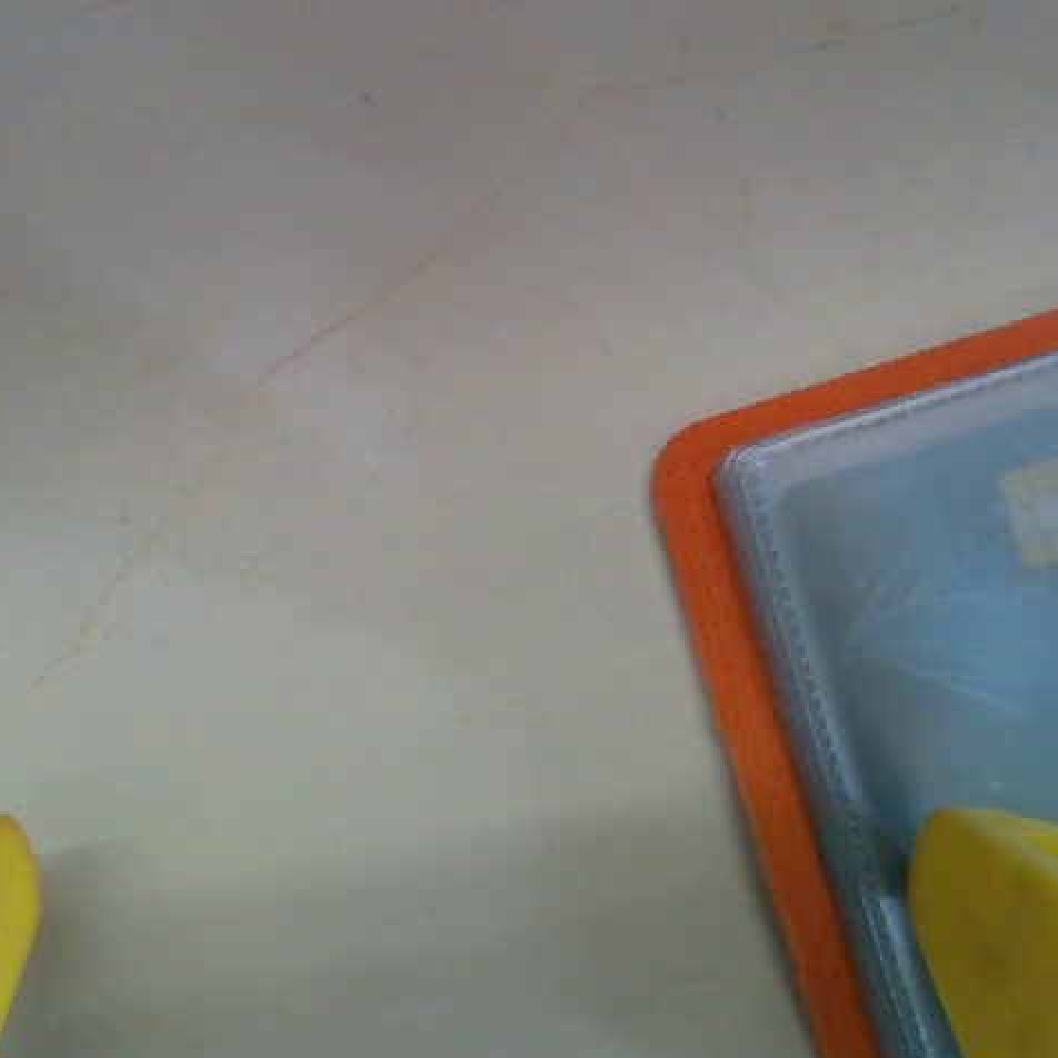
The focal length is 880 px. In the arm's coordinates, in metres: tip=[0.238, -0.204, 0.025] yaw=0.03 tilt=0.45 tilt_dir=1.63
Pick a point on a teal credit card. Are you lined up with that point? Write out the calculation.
Teal credit card: pixel (950, 545)
Where the gripper would land: (470, 825)
Offset right in the picture ≈ 0.054 m
Offset up in the picture ≈ 0.032 m
Picture right, in the arm's axes = (cos(yaw), sin(yaw)) = (cos(0.03), sin(0.03)) = (1.000, 0.030)
Picture up, in the arm's axes = (-sin(yaw), cos(yaw)) = (-0.030, 1.000)
Move = offset right × picture right + offset up × picture up = 0.054 × (1.000, 0.030) + 0.032 × (-0.030, 1.000) = (0.053, 0.034) m
Target = tip + move = (0.238, -0.204) + (0.053, 0.034) = (0.291, -0.170) m
Length of the move = √(0.053² + 0.034²) = 0.063 m
Lined up (within 0.02 m)? 0.063 ≥ 0.02, so no
